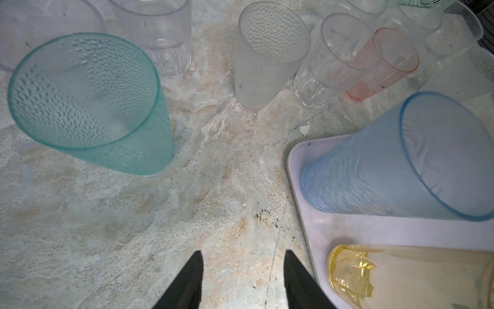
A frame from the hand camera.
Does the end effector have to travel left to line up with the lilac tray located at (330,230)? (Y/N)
N.
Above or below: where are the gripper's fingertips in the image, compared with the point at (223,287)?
Above.
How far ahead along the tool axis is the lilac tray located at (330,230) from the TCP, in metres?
Roughly 0.103 m.
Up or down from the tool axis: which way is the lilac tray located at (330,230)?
Down.
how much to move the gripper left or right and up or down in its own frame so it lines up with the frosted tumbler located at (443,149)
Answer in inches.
Right: 6.4 in and up: 1.2 in.
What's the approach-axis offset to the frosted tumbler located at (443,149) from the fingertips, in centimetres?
Roughly 6.5 cm.
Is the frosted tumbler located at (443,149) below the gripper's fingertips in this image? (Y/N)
N.
